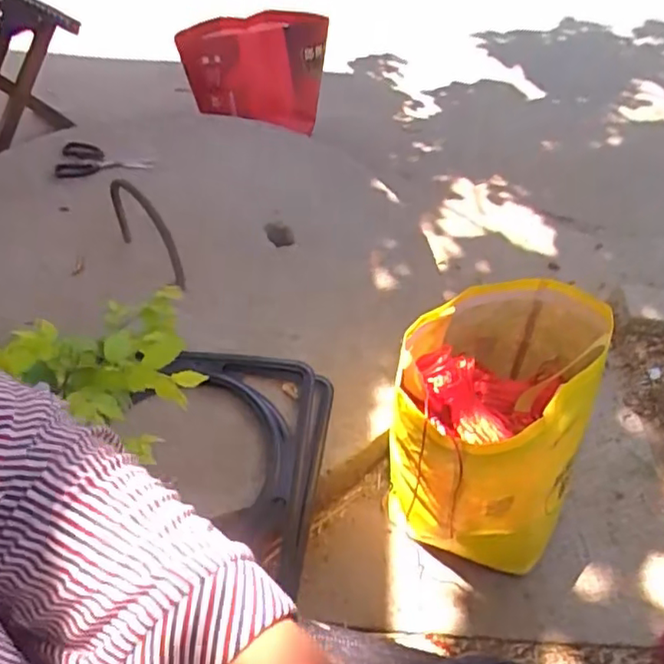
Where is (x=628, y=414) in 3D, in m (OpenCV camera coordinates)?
(0.431, 0.120, 0.883)

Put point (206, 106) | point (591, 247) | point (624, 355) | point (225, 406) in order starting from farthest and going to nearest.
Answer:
point (206, 106)
point (591, 247)
point (624, 355)
point (225, 406)

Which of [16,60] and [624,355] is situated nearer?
[624,355]

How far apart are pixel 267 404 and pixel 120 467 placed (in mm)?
525

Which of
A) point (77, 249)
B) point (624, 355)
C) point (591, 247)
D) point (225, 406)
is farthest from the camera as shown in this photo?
point (591, 247)

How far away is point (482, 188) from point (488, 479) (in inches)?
34.56

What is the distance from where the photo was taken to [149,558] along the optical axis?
23.3 cm

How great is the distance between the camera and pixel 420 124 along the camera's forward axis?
155.6 cm

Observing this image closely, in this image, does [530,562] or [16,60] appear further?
[16,60]

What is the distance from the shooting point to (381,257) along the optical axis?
104.2cm

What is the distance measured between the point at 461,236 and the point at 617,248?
0.303 meters

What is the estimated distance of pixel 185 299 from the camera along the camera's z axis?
94.0 centimetres

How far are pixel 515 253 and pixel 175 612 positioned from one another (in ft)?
3.543

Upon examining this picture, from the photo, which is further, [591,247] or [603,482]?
[591,247]

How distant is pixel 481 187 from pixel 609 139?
1.234 feet

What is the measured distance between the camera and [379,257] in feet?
3.413

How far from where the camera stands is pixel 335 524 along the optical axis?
2.557 ft

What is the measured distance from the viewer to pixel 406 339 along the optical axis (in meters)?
0.670

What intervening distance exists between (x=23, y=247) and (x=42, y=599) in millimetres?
988

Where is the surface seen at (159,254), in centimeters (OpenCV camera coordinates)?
(-28.6, -12.8, 100.7)

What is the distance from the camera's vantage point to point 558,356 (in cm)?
77.7

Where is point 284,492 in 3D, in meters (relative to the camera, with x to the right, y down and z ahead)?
(-0.055, 0.189, 0.714)

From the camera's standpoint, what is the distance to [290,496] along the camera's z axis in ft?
2.331
